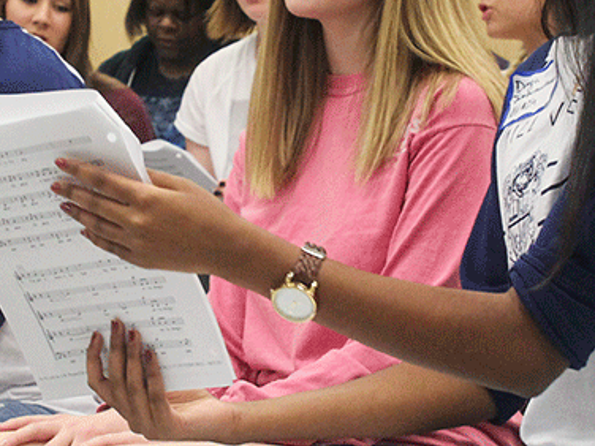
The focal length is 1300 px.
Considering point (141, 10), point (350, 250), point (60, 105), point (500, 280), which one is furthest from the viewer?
point (141, 10)

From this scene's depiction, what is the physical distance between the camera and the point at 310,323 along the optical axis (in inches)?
52.7

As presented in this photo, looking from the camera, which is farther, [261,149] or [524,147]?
[261,149]

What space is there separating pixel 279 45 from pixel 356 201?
26 centimetres

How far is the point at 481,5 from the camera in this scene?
2618 mm

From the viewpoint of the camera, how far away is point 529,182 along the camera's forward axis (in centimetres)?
106

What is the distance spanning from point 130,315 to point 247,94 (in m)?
1.69

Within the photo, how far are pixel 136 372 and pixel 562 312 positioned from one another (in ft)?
1.13

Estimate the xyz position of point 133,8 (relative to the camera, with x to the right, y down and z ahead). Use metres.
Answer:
(-0.44, -0.57, 3.43)

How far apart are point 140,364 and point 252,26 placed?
2.18 meters

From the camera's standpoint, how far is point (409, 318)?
0.96 m

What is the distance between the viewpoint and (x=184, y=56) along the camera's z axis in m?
3.39

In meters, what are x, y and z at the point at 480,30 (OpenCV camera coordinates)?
(0.22, -0.23, 1.57)

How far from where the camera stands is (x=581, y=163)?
0.94 metres

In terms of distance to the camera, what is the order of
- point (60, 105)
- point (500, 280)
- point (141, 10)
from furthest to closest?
1. point (141, 10)
2. point (500, 280)
3. point (60, 105)

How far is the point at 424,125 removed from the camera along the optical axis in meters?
1.39

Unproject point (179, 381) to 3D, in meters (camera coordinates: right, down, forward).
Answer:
(-0.10, 0.13, 1.07)

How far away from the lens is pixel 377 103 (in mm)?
1426

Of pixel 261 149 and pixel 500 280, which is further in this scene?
pixel 261 149

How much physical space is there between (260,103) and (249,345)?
296 mm

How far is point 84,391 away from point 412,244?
1.24 ft

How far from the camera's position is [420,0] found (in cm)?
148
